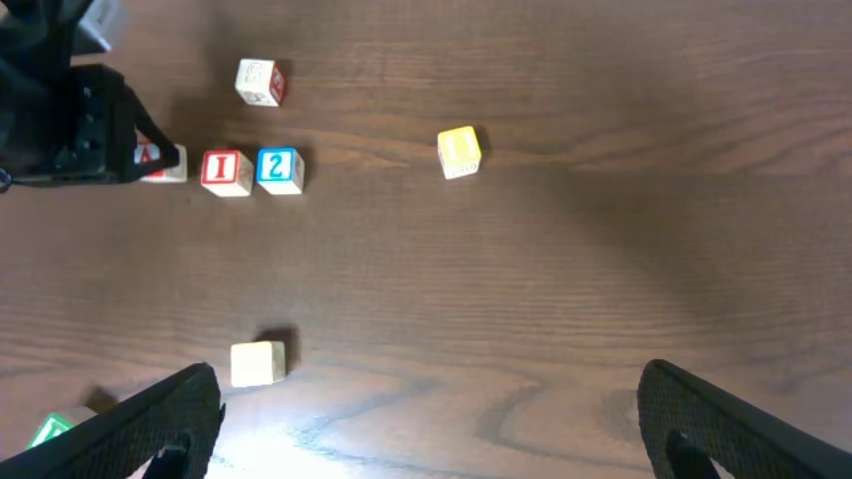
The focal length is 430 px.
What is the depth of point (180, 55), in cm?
41.7
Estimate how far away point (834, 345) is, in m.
0.334
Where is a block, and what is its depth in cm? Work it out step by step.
Pixel: (459, 153)
Edges: (439, 157), (478, 147)
Size in pixels = √((478 - 439)² + (157 - 147)²) = 40 px
Actual size ≈ 3.2 cm
Depth = focal length · actual size / size in pixels = 430 · 3.2 / 40 = 34.4 cm
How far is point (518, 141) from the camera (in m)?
0.384
